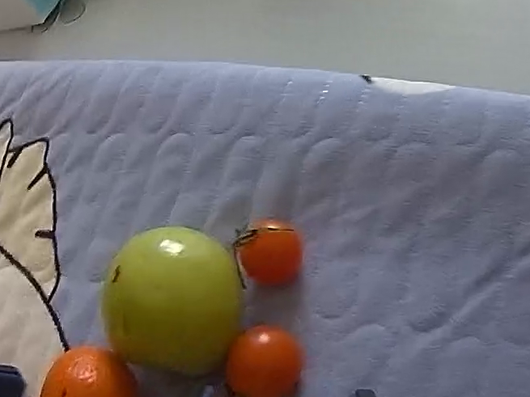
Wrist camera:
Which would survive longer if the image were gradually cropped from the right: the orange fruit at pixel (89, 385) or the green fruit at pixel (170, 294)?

The orange fruit

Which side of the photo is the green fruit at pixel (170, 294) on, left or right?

Left

